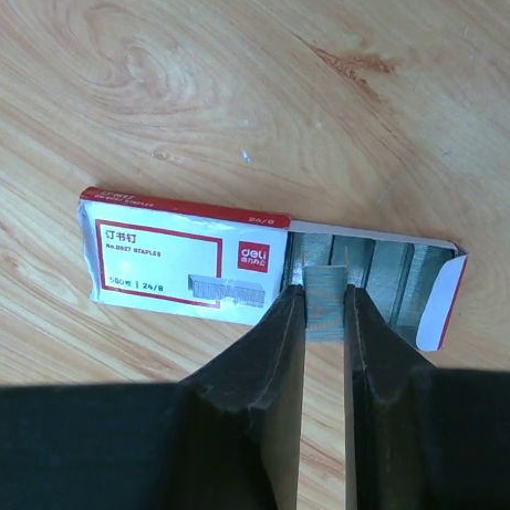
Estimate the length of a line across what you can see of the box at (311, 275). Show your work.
True span ≈ 12.3 cm
Endpoints: (84, 243), (454, 296)
Apparent span = √((454 − 84)² + (296 − 243)²) = 374 px
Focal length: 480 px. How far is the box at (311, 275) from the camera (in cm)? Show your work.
Distance = focal length × true span ÷ apparent span = 480 × 12.3 ÷ 374 = 15.8 cm
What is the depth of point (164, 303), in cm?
16.4
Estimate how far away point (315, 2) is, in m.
0.131
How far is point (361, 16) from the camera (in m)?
0.131
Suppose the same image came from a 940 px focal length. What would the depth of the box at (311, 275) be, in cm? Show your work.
Distance = focal length × true span ÷ apparent span = 940 × 12.3 ÷ 374 = 30.9 cm
